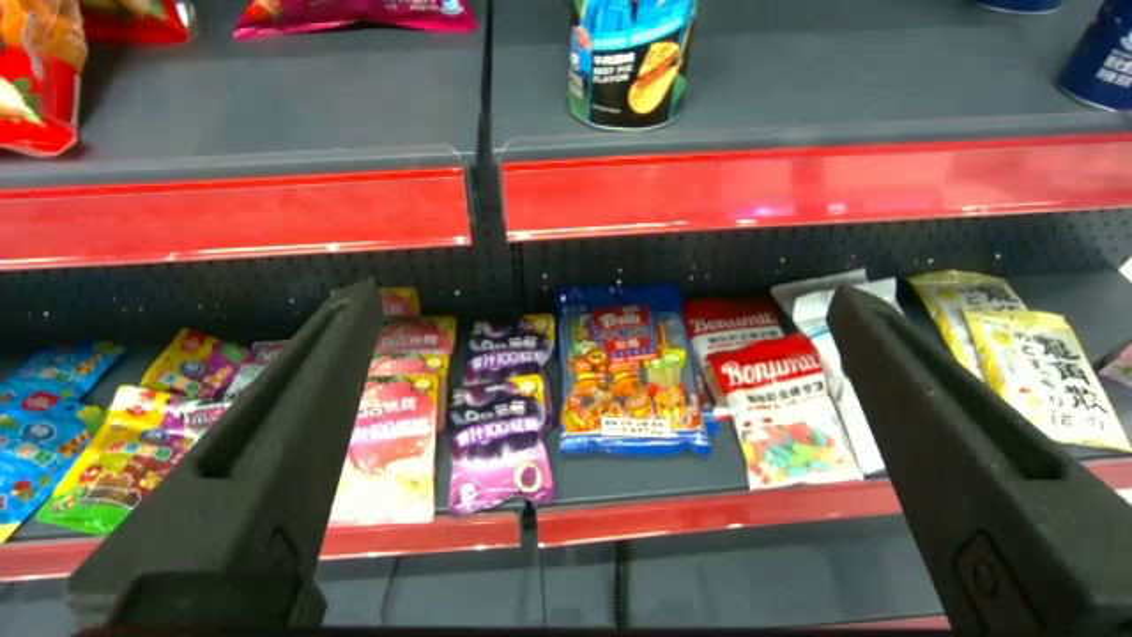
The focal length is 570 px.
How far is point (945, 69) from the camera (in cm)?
34.3
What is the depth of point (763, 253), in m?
0.754
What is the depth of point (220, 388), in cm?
68.5
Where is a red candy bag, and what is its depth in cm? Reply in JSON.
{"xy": [45, 43], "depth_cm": 31.6}
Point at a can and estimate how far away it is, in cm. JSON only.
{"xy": [630, 34], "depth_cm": 26.7}
